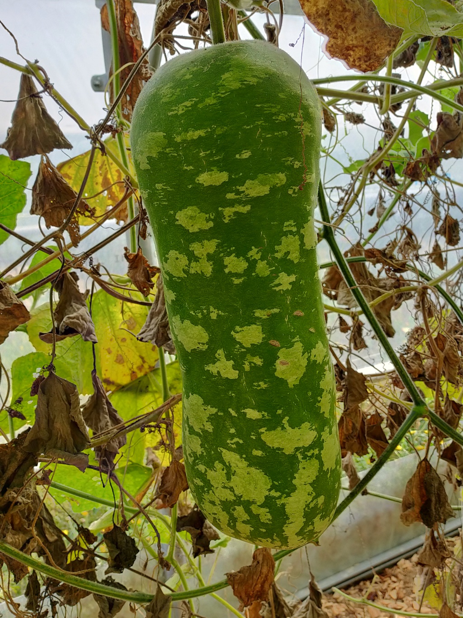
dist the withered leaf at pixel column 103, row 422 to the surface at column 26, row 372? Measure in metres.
0.195 metres

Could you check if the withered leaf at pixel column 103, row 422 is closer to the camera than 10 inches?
No

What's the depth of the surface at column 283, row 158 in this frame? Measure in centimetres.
48.6 centimetres

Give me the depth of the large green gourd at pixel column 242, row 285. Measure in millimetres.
496 millimetres

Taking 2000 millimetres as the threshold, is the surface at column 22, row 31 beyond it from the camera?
No

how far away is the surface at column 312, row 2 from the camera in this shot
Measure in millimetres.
456 millimetres

